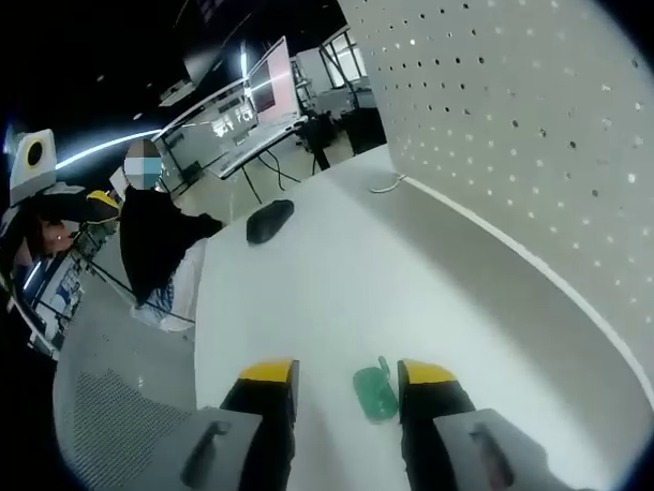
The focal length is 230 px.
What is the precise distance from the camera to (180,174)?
502.4cm

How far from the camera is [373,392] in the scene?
0.139 m

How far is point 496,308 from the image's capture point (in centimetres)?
14.5

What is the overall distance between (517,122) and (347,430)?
0.863 ft

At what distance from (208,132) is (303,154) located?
371.9 centimetres

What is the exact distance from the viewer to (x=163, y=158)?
458.7 cm

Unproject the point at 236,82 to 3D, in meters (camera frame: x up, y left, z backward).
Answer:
(4.297, 2.471, -4.474)

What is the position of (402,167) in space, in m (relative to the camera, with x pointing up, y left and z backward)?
(0.121, -0.114, -0.321)

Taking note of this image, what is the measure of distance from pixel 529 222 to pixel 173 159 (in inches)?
266.17

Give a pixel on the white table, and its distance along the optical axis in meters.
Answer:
[309,302], 0.229 meters

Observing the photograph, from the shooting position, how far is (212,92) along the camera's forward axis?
14.264ft

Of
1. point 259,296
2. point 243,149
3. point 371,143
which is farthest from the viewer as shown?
point 371,143

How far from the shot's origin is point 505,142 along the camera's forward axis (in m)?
0.128

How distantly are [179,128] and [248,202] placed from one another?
169.07 inches

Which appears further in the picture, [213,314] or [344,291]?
[213,314]

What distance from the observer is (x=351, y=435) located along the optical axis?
0.120 m

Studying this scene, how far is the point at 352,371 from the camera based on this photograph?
6.29 inches

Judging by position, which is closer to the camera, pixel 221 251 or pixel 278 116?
pixel 221 251
